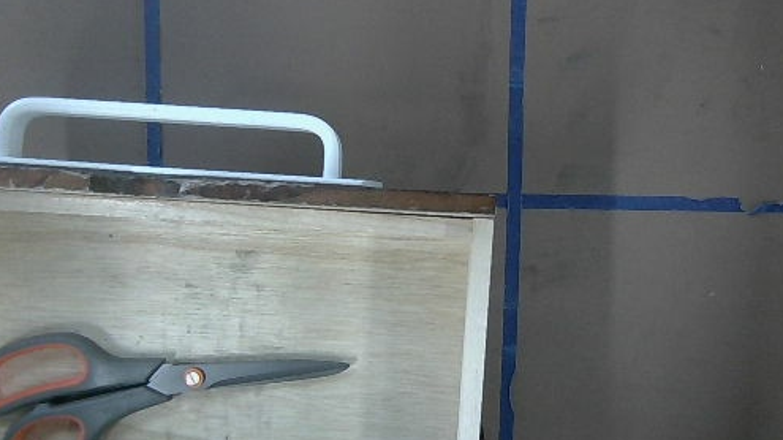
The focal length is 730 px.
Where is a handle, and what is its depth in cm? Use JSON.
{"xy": [34, 369], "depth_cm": 38.7}
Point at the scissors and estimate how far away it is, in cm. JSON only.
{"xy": [76, 388], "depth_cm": 38.4}
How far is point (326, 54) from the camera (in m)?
0.49
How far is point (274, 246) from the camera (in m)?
0.39
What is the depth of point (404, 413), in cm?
39.3
